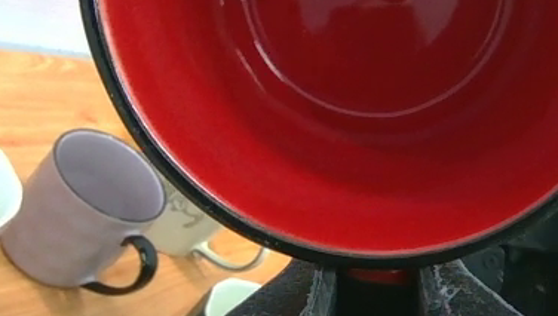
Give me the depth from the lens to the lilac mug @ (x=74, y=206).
About 0.452 meters.
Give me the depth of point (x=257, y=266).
About 0.669 meters.
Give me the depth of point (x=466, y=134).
About 0.132 meters.
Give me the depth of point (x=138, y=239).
About 0.471 meters.
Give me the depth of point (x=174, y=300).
About 0.570 meters.
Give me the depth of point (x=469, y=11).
About 0.137 meters.
